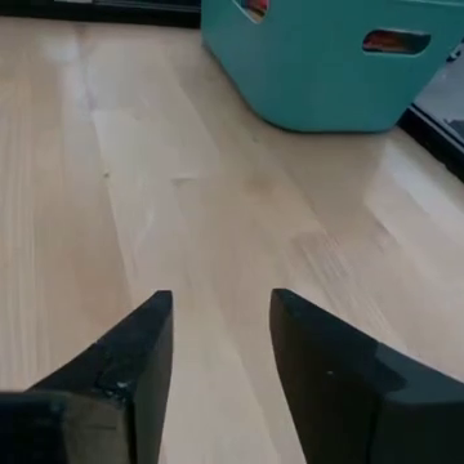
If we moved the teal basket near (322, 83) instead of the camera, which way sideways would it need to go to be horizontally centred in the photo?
Left
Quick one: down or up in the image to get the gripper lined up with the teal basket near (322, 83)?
Up
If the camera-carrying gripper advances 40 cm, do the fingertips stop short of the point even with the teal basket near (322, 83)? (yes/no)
No
